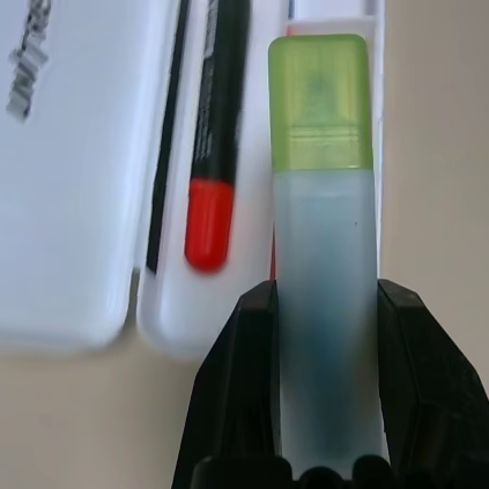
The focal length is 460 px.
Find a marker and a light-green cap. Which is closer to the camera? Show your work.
Marker: pixel (205, 193), depth ≈ 16.9 cm
Light-green cap: pixel (318, 72), depth ≈ 10.8 cm
Compare the depths: 10.8 < 16.9
Closer: light-green cap
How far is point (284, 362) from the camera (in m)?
0.11
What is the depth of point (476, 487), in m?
0.06
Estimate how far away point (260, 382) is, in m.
0.08
